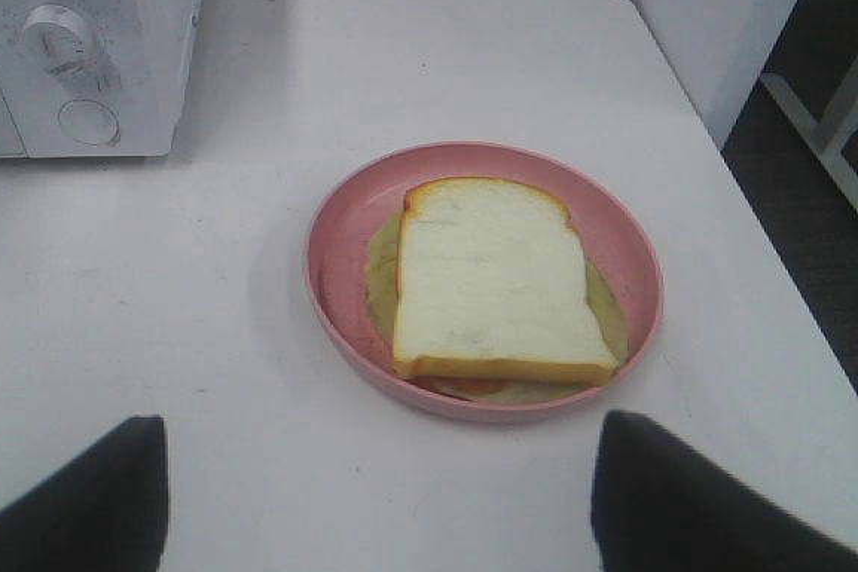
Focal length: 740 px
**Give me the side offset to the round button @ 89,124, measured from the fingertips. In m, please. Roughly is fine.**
Left: 0.18 meters

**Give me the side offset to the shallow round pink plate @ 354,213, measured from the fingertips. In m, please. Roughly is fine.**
Left: 0.01 meters

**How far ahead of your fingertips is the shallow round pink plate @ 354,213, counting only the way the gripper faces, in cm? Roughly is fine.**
36 centimeters

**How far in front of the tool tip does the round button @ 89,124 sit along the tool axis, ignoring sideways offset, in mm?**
386 millimeters

